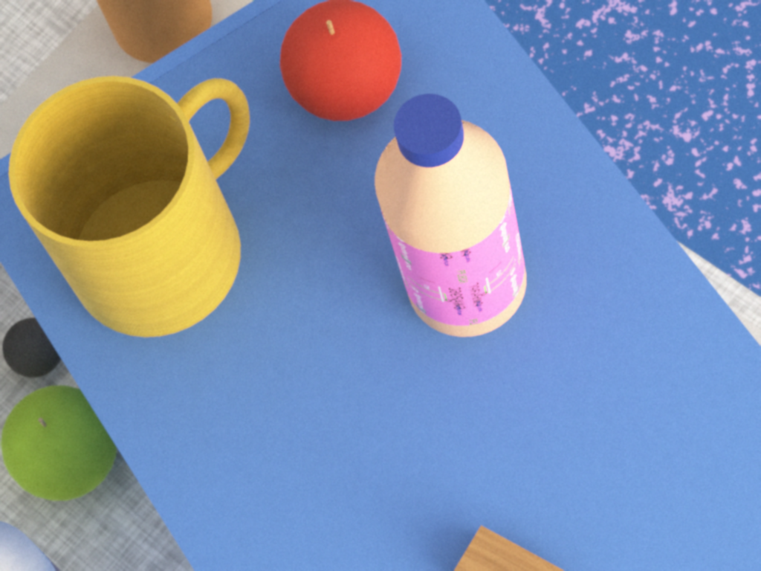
Checking: how far is the mug at (119, 184) from my camera right now?
1.16 m
Work out how far the ball at (29, 349) is from the spot at (544, 43).
1.16 m
nearer the camera? the spot at (134, 8) or the bottle at (451, 218)
the bottle at (451, 218)
depth from camera for the spot at (122, 35)
1.51 m
Check: the spot at (495, 386) nearer than 1.7 m to camera? Reply YES or NO.
YES
Determine whether the ball at (29, 349) is positioned at a distance of less than 2 m from the camera. Reply YES or NO.
YES
